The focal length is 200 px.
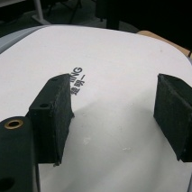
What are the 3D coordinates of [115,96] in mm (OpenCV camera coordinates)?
(10, 0, 107)

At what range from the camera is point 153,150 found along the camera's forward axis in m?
0.083

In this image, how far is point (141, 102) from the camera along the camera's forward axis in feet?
0.338

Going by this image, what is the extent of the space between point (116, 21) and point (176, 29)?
0.606 meters

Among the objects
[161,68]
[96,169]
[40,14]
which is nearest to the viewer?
[96,169]

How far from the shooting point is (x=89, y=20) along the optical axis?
204.0 centimetres

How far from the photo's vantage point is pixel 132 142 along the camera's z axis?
8.5cm

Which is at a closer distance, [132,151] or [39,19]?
[132,151]

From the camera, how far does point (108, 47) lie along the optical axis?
0.164m

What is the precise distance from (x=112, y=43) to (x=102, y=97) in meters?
0.077

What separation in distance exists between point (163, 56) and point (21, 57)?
0.110m

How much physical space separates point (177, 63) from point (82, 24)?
196.4 centimetres

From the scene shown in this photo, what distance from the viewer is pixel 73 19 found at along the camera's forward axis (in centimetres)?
204.7

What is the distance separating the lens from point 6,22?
2.081 metres

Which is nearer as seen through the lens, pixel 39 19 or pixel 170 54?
pixel 170 54

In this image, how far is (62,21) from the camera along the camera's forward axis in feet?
6.682

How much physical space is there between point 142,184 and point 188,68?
9.6 centimetres

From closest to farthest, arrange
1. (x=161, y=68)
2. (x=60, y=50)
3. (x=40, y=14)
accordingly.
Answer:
(x=161, y=68) → (x=60, y=50) → (x=40, y=14)

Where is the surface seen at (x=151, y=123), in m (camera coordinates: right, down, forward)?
(0.026, 0.013, 0.091)

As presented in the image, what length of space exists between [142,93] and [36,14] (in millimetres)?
2325

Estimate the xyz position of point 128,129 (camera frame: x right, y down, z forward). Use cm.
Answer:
(1.5, 1.5, 8.9)

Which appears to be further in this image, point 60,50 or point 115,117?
point 60,50

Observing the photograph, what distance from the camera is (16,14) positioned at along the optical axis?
6.920ft
